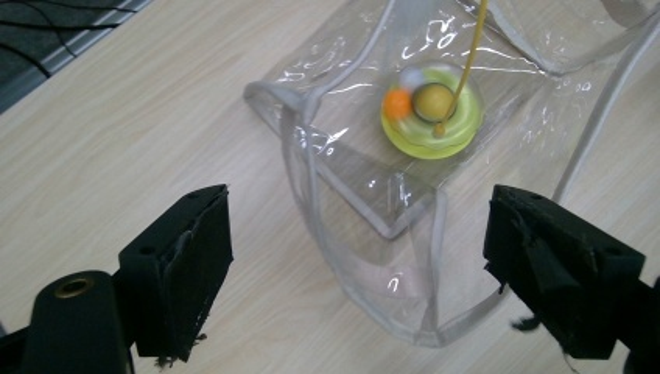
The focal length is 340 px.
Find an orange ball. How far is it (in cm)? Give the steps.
Location: (397, 103)
Endpoints: (397, 89), (397, 119)
Span in the image = 119 − 89 = 30 px
Actual span ≈ 2.8 cm
Depth = focal length × actual span ÷ span in the image = 340 × 2.8 ÷ 30 = 31.7 cm
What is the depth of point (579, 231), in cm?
7.1
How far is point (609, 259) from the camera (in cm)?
6.2
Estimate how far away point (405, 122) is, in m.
0.300
